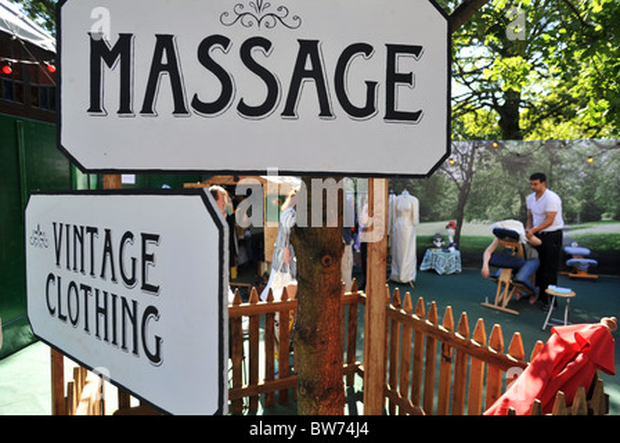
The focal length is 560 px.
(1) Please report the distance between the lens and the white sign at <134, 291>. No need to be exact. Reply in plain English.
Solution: 1.7 meters from the camera.
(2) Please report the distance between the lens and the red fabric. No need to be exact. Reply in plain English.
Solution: 3.3 meters from the camera.
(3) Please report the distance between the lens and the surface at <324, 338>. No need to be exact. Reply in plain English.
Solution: 2.4 meters from the camera.
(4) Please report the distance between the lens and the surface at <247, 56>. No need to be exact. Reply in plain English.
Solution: 1.7 meters from the camera.
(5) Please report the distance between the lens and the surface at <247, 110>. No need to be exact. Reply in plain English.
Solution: 1.7 meters from the camera.
